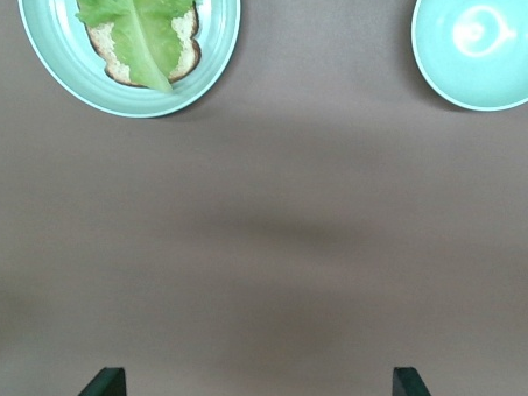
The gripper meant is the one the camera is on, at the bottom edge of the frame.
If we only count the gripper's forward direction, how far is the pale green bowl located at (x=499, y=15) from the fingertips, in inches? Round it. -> 10
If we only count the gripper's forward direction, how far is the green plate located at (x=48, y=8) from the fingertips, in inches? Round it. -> 11
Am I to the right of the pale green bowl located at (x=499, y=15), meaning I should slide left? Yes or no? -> no
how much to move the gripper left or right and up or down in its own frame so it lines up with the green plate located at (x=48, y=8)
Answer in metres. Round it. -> 0.21 to the left, then 0.22 up
